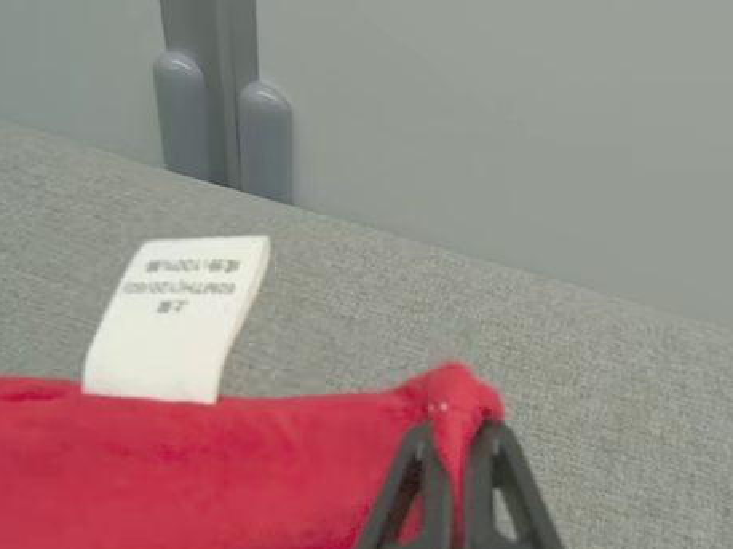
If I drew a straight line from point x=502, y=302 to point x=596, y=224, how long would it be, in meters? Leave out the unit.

0.318

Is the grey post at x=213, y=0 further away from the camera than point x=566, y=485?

yes

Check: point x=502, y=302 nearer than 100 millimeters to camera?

no

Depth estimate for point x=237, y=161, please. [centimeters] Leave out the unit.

65.2

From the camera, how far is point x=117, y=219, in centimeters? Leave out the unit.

29.2

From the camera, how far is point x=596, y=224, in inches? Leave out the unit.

22.6

